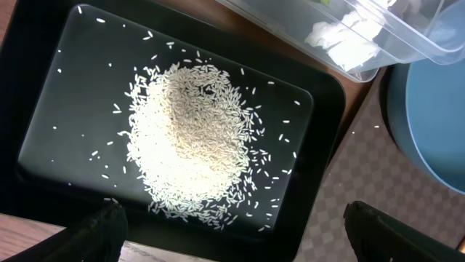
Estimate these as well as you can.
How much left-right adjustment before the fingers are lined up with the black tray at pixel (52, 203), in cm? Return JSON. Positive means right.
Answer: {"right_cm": -15.6}
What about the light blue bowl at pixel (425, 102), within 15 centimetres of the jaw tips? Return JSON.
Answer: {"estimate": false}
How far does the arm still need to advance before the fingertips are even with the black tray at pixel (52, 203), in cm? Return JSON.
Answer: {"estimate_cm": 8.2}
